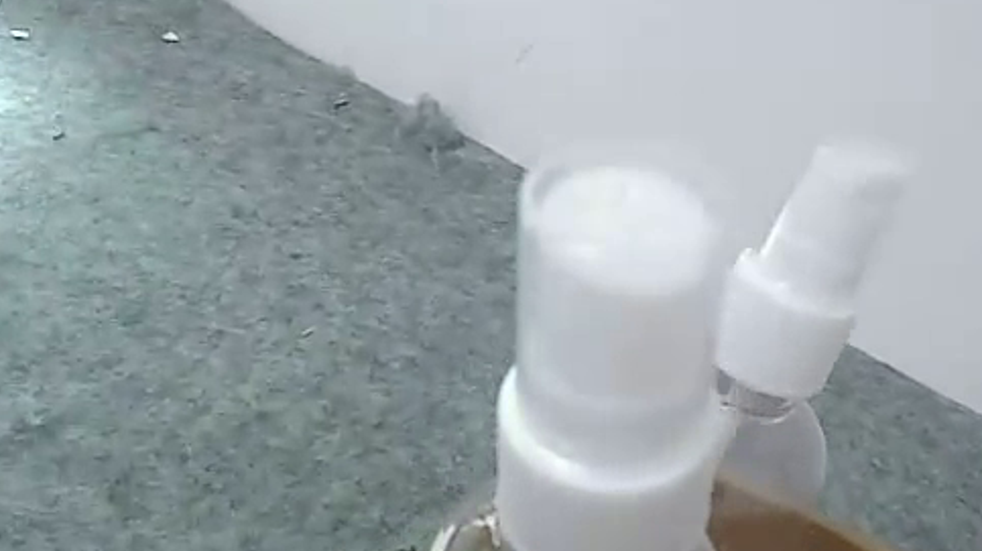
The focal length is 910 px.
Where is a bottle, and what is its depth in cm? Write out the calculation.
Pixel: (791, 287)
Edges: (744, 494), (839, 144)
Apparent span = √((839 − 744)² + (494 − 144)²) = 363 px
Physical span ≈ 6.4 cm
Depth = focal length × physical span / apparent span = 910 × 6.4 / 363 = 16.0 cm
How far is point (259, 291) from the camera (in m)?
0.327
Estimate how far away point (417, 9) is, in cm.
42.9
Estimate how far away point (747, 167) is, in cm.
36.4
